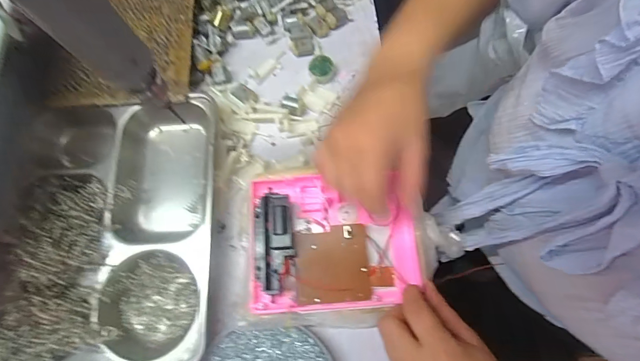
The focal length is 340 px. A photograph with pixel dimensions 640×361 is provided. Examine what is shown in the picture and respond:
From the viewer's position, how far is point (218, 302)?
0.35 m

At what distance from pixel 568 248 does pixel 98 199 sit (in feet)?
1.38

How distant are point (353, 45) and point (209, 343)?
393 mm

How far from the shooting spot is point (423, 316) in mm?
275

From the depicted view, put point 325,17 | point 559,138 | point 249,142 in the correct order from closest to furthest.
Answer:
1. point 559,138
2. point 249,142
3. point 325,17

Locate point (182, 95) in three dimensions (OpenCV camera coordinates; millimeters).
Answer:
(-153, -94, 373)

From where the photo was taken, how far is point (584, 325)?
259mm

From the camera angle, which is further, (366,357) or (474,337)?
(366,357)

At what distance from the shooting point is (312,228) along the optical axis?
1.138 feet

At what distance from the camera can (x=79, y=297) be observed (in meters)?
0.32

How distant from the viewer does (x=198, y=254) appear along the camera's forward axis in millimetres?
352

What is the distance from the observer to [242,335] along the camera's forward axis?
0.33 m

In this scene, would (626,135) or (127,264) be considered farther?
(127,264)

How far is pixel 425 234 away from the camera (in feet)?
1.14

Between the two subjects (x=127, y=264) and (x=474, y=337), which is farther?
(x=127, y=264)

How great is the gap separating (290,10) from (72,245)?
0.38 m

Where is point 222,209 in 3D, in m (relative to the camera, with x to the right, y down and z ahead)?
(-0.111, 0.033, 0.382)

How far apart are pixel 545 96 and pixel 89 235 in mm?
430

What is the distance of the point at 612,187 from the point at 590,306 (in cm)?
9.8

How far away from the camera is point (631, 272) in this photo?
210 mm

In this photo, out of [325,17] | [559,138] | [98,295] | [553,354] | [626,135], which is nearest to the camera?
[626,135]

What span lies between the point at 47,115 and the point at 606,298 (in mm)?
549

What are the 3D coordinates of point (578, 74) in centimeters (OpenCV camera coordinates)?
(17.1, -7.0, 22.3)
